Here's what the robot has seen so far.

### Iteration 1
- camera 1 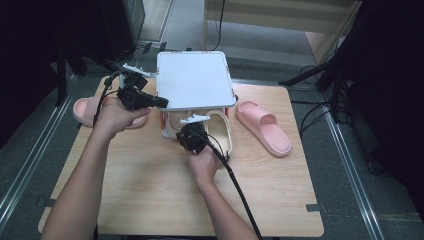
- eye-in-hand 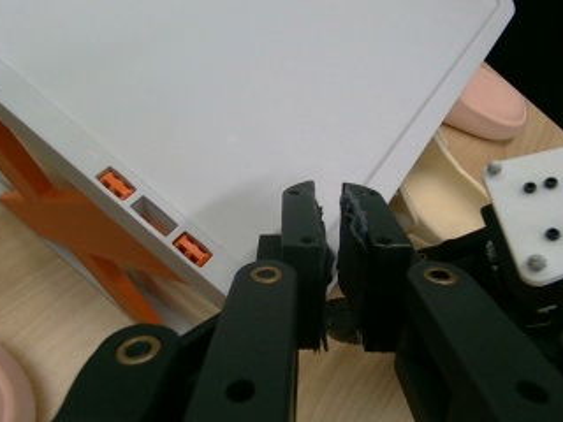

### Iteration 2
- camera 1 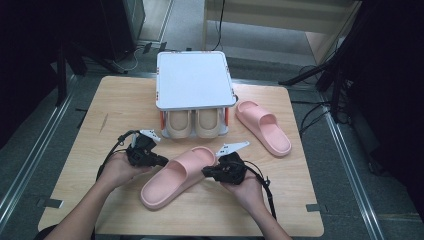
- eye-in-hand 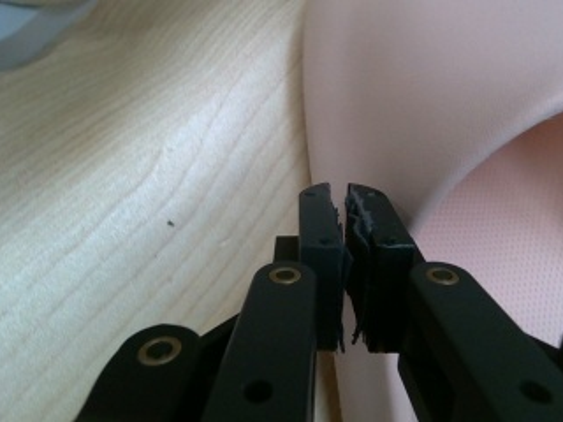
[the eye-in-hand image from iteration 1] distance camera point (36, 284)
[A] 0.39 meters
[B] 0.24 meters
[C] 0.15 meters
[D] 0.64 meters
[B]
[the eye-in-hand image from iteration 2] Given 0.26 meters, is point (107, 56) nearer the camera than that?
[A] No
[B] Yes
[B]
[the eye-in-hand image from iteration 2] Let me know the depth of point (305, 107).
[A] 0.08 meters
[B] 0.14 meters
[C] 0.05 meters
[B]
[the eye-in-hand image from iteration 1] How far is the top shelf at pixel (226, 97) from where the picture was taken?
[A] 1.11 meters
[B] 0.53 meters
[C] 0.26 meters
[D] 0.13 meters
[D]
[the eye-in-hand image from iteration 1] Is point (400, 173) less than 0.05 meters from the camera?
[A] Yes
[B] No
[B]
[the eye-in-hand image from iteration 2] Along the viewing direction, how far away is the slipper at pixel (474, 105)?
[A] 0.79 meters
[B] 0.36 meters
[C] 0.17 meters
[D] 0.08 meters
[D]
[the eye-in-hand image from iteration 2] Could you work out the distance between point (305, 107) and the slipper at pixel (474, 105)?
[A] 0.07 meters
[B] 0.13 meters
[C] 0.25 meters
[A]
